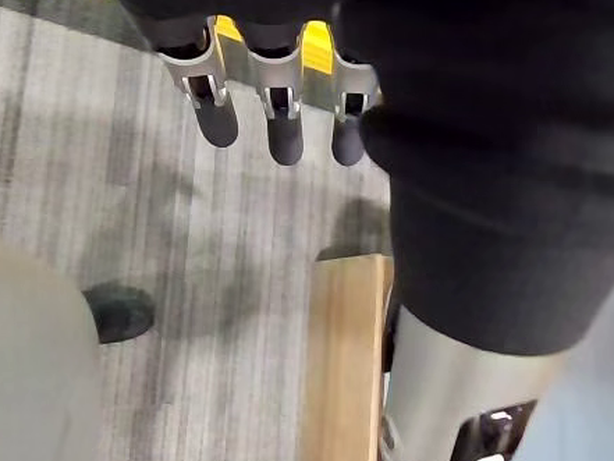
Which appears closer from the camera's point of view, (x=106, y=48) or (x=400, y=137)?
(x=400, y=137)

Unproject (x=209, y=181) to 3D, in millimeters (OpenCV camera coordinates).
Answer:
(-133, -69, 617)

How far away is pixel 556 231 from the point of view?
0.058 m

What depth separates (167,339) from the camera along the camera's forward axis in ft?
1.935

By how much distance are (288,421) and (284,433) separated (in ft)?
0.057

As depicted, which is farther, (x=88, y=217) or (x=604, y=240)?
(x=88, y=217)

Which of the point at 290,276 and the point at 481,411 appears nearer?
the point at 481,411

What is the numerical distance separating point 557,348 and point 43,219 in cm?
58.9

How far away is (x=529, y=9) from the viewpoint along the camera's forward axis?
4.7cm

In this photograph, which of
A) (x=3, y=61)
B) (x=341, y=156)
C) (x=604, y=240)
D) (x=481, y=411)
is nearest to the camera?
(x=604, y=240)

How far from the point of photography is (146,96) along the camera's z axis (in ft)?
1.944

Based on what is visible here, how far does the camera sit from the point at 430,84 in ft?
0.191

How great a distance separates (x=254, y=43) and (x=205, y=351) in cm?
53.4

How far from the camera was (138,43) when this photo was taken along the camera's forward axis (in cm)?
59.1

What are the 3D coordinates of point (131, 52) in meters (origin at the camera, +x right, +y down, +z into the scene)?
(-0.226, -0.234, 0.588)

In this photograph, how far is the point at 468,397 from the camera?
8.6 cm

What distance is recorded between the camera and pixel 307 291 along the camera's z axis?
661 mm

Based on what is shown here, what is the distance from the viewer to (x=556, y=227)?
58 millimetres

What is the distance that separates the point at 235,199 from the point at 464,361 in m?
0.568

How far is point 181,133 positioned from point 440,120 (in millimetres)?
589

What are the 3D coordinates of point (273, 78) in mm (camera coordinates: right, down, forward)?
(-12, -56, 158)

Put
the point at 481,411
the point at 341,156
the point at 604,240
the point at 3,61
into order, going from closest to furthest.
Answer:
the point at 604,240 → the point at 481,411 → the point at 341,156 → the point at 3,61

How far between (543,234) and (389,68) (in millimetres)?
35
